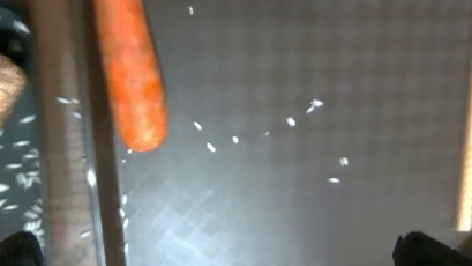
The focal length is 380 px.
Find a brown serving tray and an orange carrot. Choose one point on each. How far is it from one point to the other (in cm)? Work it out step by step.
Brown serving tray: pixel (312, 85), depth ≈ 23.7 cm
Orange carrot: pixel (126, 38), depth ≈ 18.5 cm
Offset in the image plane ≈ 10.6 cm
Depth offset = 23.7 - 18.5 = 5.2 cm
Distance = √(offset in the image plane² + depth offset²) = √(10.6² + 5.2²) = 11.8 cm
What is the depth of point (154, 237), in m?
0.24
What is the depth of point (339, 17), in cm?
23.1
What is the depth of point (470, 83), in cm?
26.4
